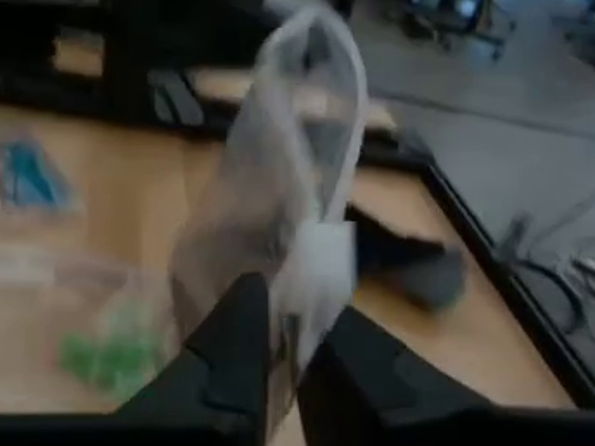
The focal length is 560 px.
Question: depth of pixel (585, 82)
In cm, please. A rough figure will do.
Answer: 438

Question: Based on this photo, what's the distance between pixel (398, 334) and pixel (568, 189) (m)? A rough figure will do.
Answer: 2.59

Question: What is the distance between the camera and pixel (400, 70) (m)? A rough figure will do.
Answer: 3.36

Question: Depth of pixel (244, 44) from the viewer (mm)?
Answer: 201

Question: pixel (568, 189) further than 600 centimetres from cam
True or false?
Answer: False.

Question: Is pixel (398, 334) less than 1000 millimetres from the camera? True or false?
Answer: True.

